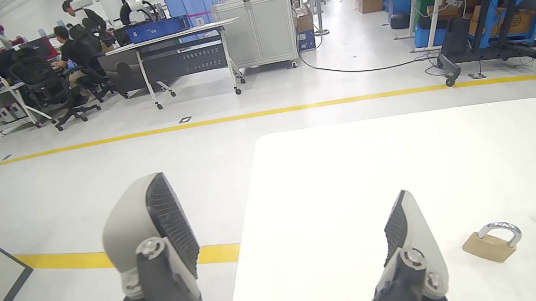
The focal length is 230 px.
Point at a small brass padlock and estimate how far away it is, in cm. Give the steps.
Position in the image: (484, 245)
Endpoints: (474, 232), (516, 247)
Size in pixels = sqrt((516 - 474)^2 + (247 - 232)^2) = 45 px
Actual size: about 4.6 cm
Distance = focal length * actual size / size in pixels = 230 * 4.6 / 45 = 23.5 cm
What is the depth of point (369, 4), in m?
4.833
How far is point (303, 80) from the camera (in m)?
2.537
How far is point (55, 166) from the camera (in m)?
2.192
